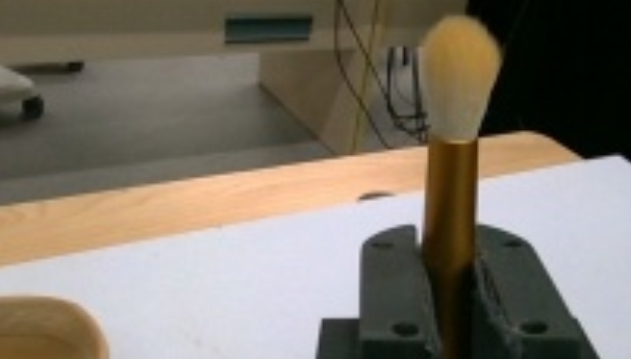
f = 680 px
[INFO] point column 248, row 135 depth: 189.8cm
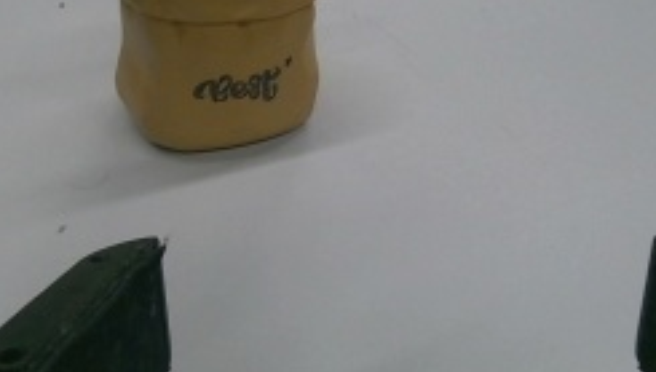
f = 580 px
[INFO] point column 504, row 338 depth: 19.2cm
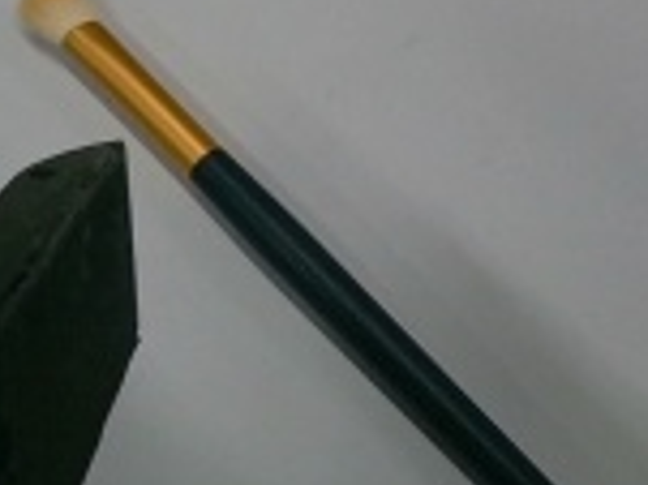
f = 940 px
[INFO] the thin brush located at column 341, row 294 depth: 14.2cm
